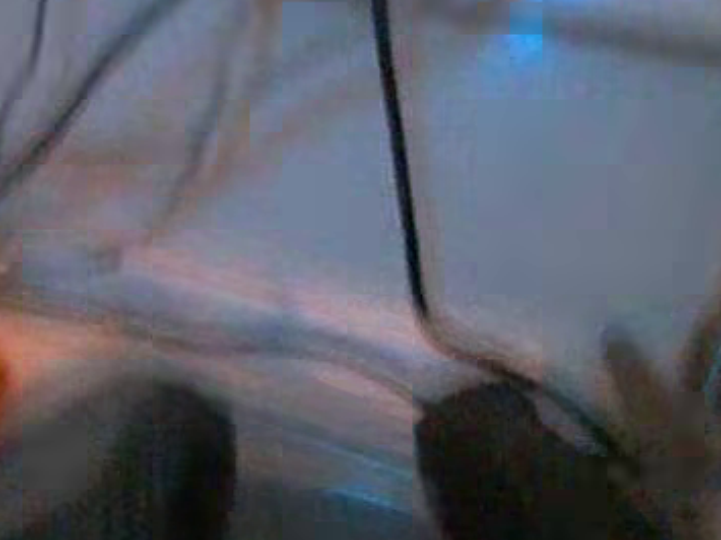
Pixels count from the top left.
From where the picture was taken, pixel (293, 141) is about 41.0 centimeters away.
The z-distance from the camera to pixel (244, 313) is 43.5 centimeters.
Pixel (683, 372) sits 35.1 centimeters from the camera.
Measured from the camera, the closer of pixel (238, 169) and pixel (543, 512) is pixel (543, 512).
